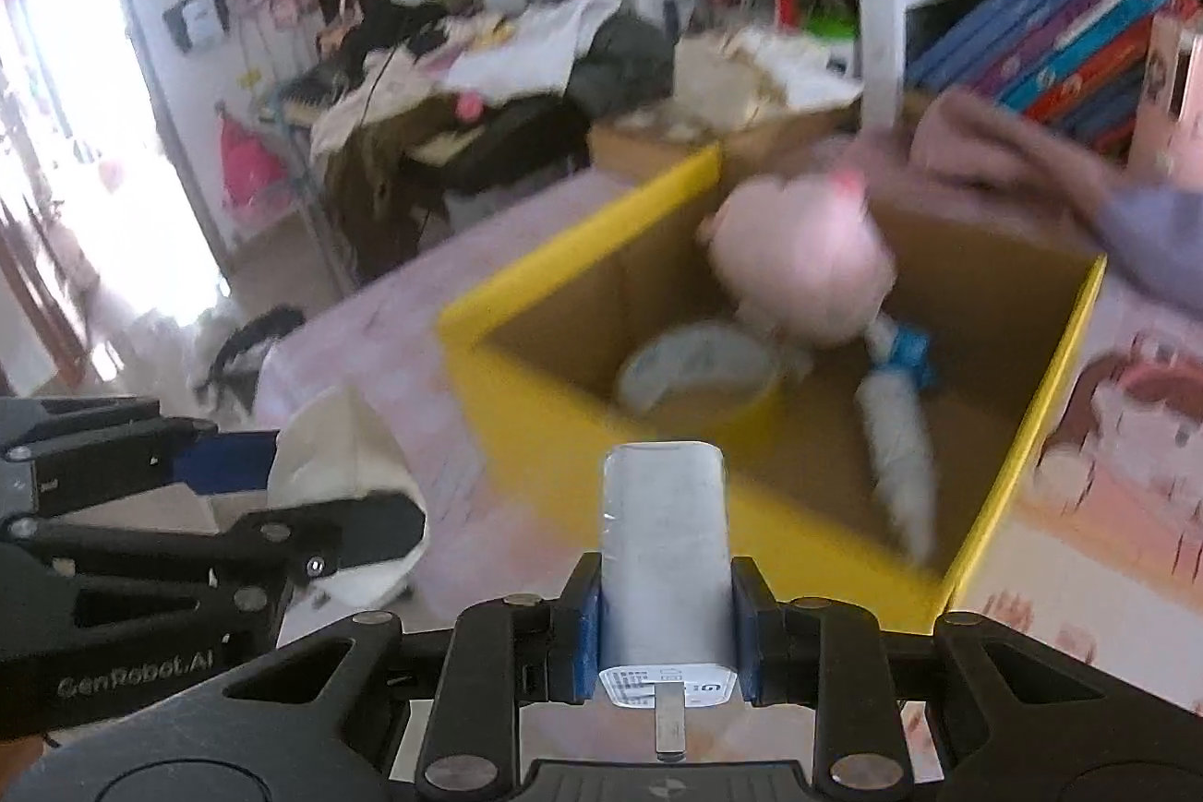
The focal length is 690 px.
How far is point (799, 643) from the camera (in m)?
0.094
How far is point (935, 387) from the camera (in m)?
0.383
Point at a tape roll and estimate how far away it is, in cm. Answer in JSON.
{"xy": [696, 372], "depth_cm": 40.3}
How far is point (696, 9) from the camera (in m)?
0.886
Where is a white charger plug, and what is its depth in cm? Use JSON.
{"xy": [664, 533], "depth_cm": 12.4}
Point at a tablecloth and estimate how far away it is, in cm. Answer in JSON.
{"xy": [1185, 441], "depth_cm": 33.5}
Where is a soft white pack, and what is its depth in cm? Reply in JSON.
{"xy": [341, 432], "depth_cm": 15.9}
